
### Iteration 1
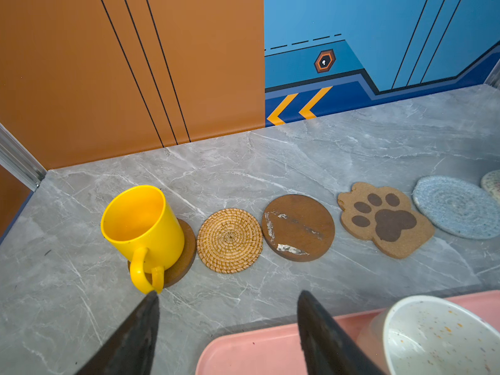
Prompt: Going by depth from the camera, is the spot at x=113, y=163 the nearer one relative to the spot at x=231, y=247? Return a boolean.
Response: false

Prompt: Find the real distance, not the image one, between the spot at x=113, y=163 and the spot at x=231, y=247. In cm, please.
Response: 36.8 cm

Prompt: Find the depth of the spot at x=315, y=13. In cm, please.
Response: 41.4 cm


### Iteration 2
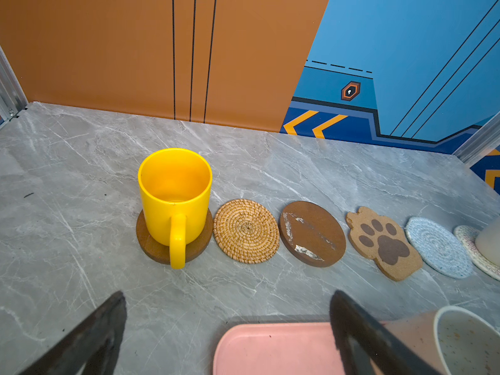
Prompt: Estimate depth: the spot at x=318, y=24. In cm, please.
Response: 41.7 cm

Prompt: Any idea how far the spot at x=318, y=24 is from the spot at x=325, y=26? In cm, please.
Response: 1.4 cm


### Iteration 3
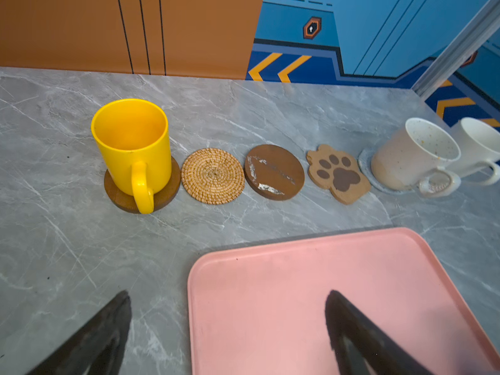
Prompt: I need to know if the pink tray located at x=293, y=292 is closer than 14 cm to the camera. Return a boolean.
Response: false

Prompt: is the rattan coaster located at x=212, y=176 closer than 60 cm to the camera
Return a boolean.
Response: true

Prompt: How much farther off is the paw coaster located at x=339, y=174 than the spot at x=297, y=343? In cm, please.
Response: 16.3 cm


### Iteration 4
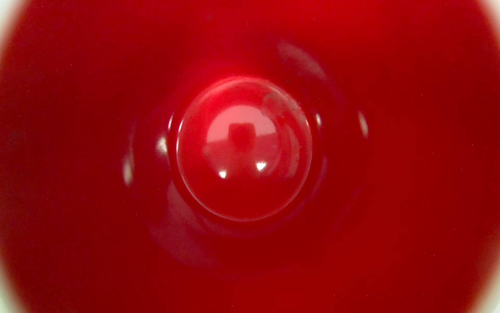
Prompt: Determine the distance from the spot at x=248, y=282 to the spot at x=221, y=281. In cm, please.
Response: 1.4 cm


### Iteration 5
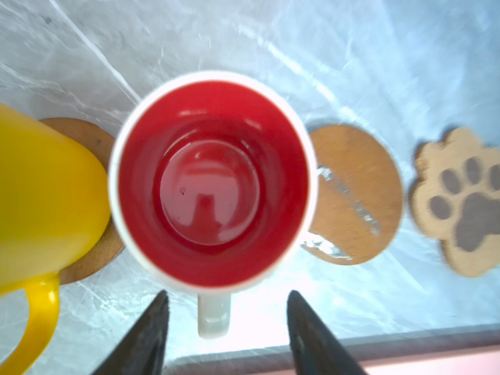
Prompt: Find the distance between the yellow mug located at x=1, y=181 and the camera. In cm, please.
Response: 5.4 cm

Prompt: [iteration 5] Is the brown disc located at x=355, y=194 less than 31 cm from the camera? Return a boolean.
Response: true


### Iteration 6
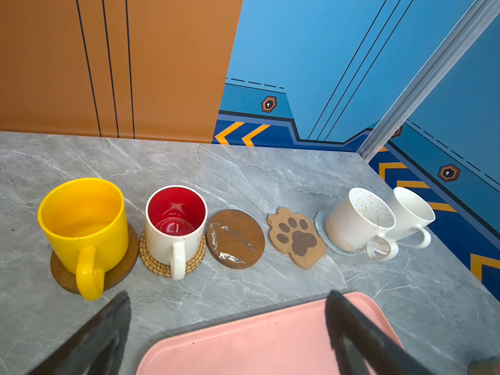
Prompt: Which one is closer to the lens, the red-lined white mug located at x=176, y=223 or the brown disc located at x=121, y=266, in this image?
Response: the brown disc

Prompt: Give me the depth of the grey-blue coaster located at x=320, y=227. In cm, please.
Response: 47.7 cm

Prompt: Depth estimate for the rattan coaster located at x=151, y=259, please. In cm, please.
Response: 30.5 cm

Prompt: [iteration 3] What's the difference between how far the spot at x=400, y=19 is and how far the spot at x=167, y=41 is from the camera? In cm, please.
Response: 12.0 cm

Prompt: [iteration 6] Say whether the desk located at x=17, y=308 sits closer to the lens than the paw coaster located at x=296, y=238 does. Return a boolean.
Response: true

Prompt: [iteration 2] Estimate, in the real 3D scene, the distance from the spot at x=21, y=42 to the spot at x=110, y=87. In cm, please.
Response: 15.5 cm

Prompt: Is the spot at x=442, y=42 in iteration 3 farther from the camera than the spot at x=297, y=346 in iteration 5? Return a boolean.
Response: true

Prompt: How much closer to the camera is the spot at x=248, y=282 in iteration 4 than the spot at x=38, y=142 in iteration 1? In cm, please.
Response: 38.6 cm

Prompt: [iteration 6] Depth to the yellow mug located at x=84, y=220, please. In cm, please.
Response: 26.6 cm

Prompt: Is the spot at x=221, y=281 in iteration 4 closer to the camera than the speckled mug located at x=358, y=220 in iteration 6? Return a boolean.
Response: true

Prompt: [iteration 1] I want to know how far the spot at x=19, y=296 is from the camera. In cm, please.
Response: 29.6 cm

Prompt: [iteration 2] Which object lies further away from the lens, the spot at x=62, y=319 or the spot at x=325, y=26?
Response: the spot at x=325, y=26

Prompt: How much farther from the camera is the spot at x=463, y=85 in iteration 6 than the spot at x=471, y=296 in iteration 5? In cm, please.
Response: 39.7 cm

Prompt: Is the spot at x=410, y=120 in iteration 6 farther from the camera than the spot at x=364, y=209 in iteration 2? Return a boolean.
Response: true

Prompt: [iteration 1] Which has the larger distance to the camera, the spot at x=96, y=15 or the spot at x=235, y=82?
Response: the spot at x=235, y=82

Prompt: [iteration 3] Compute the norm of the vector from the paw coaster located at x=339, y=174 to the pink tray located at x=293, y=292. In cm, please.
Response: 23.1 cm

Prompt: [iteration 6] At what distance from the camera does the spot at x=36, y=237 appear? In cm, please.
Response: 27.4 cm

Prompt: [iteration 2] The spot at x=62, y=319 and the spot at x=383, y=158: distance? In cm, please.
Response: 68.7 cm

